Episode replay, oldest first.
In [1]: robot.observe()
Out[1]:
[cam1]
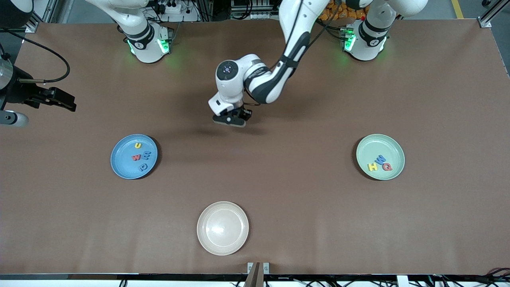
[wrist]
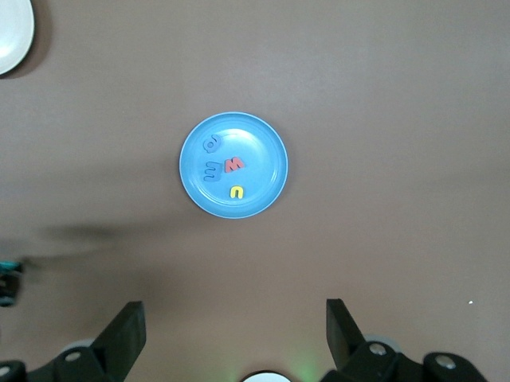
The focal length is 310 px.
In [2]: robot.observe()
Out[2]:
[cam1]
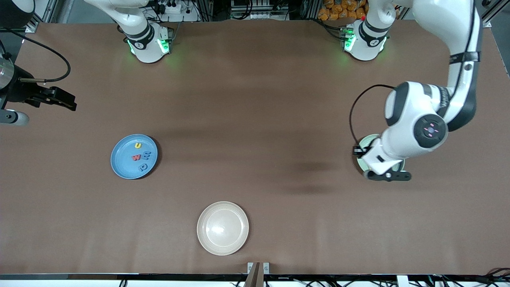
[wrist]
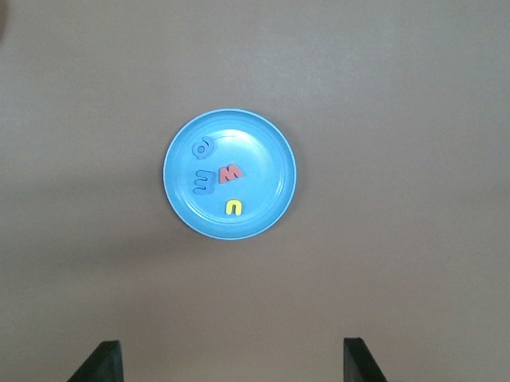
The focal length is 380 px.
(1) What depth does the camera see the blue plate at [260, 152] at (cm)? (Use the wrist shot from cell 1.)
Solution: 58 centimeters
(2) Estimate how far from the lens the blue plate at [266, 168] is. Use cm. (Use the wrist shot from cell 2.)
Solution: 58 centimeters
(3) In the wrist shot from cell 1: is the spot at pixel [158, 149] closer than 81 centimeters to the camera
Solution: Yep
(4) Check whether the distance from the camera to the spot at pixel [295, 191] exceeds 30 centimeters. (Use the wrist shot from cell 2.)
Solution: Yep
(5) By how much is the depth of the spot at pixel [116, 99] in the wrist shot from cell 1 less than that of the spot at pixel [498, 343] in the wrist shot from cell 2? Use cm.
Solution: 13 centimeters
